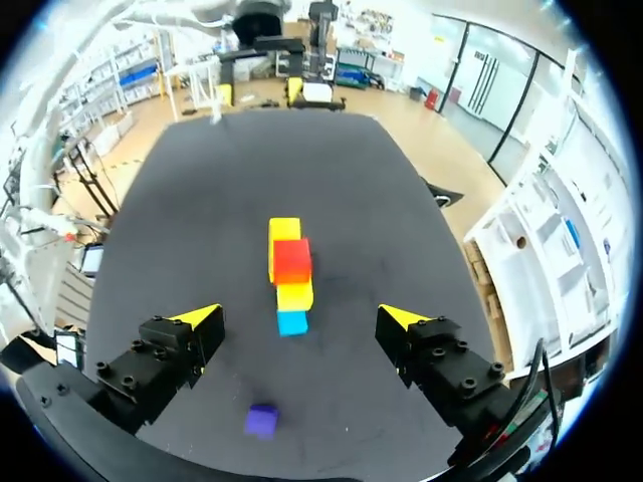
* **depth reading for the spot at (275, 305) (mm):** 253
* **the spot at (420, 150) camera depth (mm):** 2101
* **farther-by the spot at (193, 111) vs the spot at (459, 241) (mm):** 893
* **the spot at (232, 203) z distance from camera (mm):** 343
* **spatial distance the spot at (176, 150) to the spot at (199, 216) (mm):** 266
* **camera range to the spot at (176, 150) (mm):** 435
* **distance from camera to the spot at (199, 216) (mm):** 321
